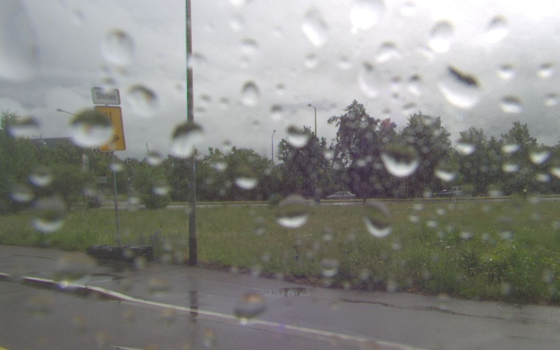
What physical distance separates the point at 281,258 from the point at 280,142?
65.4 metres

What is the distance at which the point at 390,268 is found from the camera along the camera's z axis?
8.05 metres

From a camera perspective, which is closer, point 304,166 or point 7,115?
point 7,115

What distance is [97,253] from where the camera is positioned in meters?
10.6

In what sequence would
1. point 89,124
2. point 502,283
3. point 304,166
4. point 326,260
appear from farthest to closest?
point 304,166 > point 89,124 > point 326,260 > point 502,283

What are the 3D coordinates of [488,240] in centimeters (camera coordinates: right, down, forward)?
(499, 150, 1100)

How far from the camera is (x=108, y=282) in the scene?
818 centimetres

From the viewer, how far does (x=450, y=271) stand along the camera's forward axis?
7.00 meters

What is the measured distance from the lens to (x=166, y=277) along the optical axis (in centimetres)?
846

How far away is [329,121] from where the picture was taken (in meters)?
50.4

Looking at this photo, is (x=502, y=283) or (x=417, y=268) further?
(x=417, y=268)

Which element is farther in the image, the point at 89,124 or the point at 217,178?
the point at 217,178

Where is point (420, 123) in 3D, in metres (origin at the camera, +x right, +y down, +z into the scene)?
(22.57, -8.05, 75.45)

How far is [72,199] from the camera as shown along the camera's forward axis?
3217 cm

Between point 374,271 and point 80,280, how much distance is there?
4912mm

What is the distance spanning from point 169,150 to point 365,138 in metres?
38.6

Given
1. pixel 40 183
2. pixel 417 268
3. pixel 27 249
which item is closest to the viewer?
pixel 417 268

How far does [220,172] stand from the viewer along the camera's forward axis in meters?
73.6

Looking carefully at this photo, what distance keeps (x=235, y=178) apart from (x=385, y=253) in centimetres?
6384

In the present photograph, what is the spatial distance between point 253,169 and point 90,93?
62118 millimetres

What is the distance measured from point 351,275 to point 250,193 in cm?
7051

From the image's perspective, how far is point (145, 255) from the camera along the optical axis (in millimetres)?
9977

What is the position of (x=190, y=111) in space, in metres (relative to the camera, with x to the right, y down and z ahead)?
(-1.72, -1.19, 9.72)
